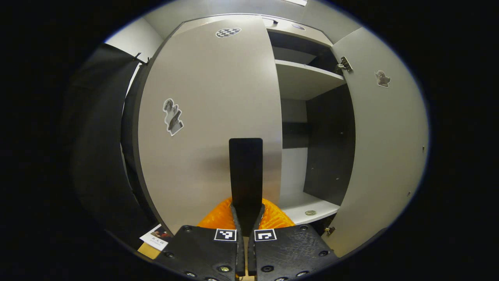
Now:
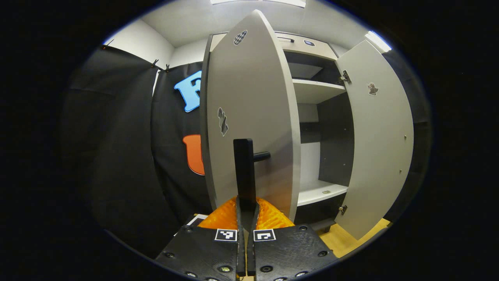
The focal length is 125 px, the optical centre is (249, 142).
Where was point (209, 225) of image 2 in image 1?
on the gripper
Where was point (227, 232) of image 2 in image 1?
on the gripper
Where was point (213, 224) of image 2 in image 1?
on the gripper
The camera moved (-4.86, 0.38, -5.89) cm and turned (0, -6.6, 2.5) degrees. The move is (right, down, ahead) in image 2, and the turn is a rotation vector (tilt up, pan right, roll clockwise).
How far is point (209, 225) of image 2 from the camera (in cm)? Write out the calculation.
Same point in image 1: it moves with the camera, so can't triangulate
Depth by eye ≈ 7.2 cm
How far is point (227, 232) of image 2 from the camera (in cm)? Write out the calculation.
Same point in image 1: it moves with the camera, so can't triangulate
Depth by eye ≈ 5.9 cm
